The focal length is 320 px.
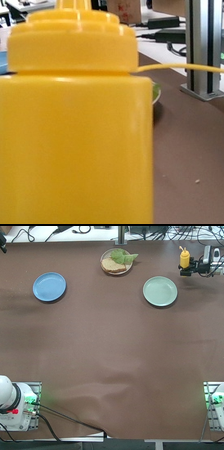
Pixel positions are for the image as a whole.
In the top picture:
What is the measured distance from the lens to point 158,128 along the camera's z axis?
0.44 meters

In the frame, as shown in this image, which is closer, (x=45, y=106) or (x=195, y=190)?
(x=45, y=106)

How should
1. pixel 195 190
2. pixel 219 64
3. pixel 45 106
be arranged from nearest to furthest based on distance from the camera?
pixel 45 106
pixel 195 190
pixel 219 64

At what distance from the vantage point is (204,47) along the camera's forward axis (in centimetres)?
46.9

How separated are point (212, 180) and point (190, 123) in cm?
12.4

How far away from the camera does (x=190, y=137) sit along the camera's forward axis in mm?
406

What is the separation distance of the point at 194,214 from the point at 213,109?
223mm

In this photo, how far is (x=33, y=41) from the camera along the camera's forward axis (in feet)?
0.27

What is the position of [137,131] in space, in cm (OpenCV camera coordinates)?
(0.7, 0.5, 8.6)

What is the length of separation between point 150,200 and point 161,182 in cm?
24.5

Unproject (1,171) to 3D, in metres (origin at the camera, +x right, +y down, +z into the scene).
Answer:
(-0.030, 0.016, 0.085)

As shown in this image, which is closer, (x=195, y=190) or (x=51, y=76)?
(x=51, y=76)

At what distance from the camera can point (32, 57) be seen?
0.275 ft

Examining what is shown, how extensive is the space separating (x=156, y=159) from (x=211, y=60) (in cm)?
20.0

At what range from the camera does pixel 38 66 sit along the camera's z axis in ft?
0.27

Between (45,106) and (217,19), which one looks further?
(217,19)

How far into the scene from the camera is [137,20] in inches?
48.20

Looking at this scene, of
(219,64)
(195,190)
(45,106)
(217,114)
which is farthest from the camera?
(219,64)

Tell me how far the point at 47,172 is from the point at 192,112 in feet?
1.35

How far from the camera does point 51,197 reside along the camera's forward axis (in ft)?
0.26

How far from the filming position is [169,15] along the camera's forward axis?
1.32 meters

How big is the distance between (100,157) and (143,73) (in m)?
0.59

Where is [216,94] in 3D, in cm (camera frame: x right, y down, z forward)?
(16.3, -2.7, 49.8)
